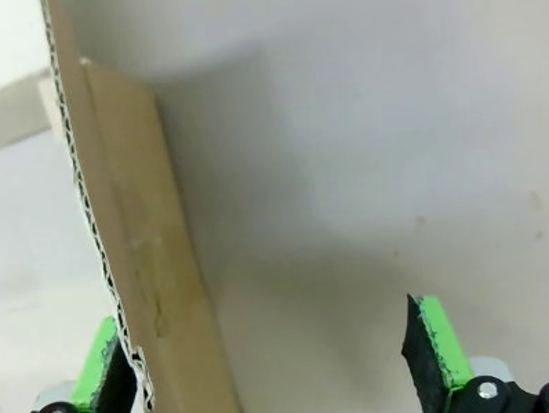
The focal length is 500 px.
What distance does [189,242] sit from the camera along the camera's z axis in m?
0.326

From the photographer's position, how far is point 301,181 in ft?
1.053

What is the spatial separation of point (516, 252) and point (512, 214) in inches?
0.97

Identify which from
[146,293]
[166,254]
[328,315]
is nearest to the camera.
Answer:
[146,293]

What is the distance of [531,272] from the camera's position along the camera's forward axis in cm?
30.3

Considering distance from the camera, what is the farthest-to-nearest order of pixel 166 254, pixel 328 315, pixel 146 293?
pixel 328 315, pixel 166 254, pixel 146 293

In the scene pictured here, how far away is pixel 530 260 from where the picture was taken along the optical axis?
11.93 inches

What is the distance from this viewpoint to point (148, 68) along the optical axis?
1.083 feet

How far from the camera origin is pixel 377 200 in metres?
0.315

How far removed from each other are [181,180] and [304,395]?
169mm

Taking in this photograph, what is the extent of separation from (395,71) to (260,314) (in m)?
0.181

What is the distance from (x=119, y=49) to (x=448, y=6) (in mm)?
227

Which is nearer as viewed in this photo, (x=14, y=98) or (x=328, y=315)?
(x=14, y=98)

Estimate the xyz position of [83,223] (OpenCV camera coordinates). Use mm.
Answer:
(-134, 12, 338)

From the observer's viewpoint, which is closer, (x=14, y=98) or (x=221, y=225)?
(x=14, y=98)

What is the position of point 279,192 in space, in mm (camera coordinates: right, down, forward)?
(3, -9, 323)

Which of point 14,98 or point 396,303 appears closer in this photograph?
point 14,98

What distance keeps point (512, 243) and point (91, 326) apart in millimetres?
298

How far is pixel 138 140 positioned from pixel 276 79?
9.8cm

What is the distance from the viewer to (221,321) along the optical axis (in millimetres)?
334

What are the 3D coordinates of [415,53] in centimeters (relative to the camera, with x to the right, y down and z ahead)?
(9.1, -9.8, 30.5)

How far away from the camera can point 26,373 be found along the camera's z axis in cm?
35.5

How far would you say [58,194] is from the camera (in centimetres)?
33.9
